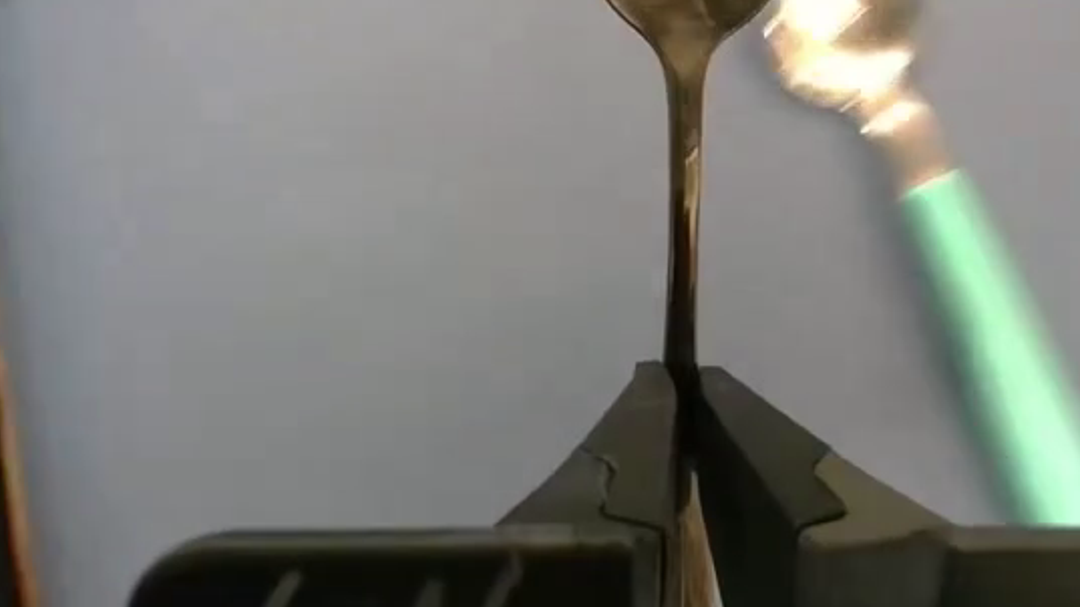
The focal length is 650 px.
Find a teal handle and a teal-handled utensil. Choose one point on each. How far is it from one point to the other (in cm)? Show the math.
Teal handle: at (1028, 405), depth ≈ 16.1 cm
Teal-handled utensil: at (845, 5), depth ≈ 17.1 cm
Offset across the image ≈ 11.2 cm
Depth offset = 17.1 − 16.1 = 1.0 cm
Distance = √(offset across the image² + depth offset²) = √(11.2² + 1.0²) = 11.2 cm
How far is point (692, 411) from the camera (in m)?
0.09
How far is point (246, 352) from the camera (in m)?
0.17
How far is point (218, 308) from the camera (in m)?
0.17
